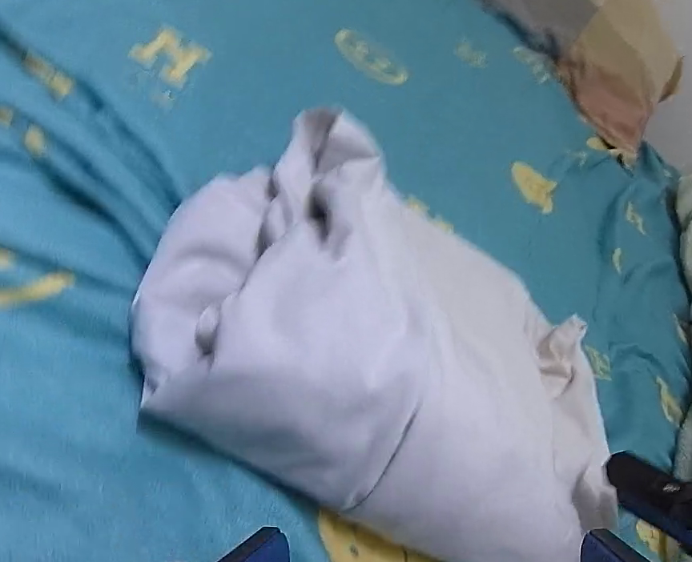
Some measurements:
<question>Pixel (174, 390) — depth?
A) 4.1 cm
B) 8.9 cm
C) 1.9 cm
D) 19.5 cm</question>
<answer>D</answer>
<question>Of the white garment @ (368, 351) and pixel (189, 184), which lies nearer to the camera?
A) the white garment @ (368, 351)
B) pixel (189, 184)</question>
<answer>A</answer>
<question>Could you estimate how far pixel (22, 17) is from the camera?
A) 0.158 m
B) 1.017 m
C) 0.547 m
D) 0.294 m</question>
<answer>D</answer>
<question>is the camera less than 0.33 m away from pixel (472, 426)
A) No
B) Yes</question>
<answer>B</answer>
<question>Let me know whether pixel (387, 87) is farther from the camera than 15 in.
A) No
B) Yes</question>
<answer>B</answer>
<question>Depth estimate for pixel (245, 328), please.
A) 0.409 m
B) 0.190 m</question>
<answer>B</answer>
